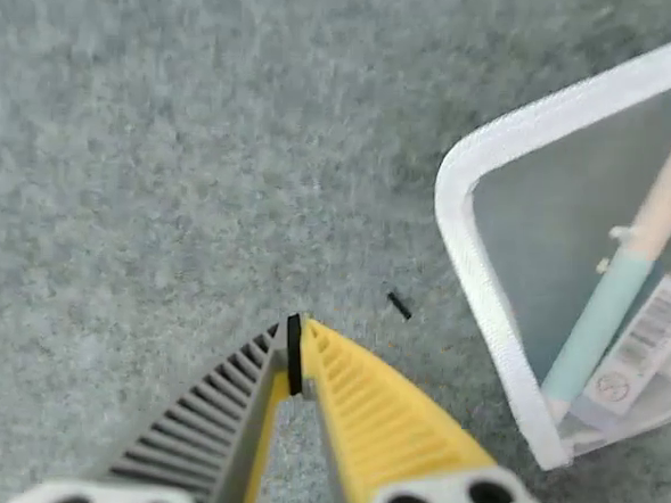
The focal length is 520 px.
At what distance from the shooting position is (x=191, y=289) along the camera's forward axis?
193mm

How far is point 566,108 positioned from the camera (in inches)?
6.84

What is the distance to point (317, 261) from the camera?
19.2 cm

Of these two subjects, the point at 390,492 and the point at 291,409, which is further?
the point at 291,409

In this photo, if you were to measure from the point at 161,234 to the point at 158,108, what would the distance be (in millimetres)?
45

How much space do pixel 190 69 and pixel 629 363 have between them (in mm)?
179

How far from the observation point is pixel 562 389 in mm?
183

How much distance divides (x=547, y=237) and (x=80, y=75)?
17.6cm

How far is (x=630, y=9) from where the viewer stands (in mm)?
179

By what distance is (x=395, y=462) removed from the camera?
0.084m

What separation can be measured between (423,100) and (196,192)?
87 mm

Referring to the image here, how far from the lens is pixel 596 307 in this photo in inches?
6.98

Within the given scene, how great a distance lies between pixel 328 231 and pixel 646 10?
0.133 metres

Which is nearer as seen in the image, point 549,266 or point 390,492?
point 390,492

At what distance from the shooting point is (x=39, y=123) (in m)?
0.179

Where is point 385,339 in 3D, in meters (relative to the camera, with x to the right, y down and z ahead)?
(0.019, 0.034, 0.200)

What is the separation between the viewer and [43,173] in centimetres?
18.3

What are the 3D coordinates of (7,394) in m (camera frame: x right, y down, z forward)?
(-0.129, 0.056, 0.200)

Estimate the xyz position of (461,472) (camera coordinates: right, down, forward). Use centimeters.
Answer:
(1.9, 3.4, 7.9)

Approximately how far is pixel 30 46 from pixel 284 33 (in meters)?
0.087

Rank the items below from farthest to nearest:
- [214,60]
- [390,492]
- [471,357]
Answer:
1. [471,357]
2. [214,60]
3. [390,492]

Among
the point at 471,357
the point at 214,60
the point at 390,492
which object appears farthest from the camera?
the point at 471,357

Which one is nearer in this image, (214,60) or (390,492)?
(390,492)
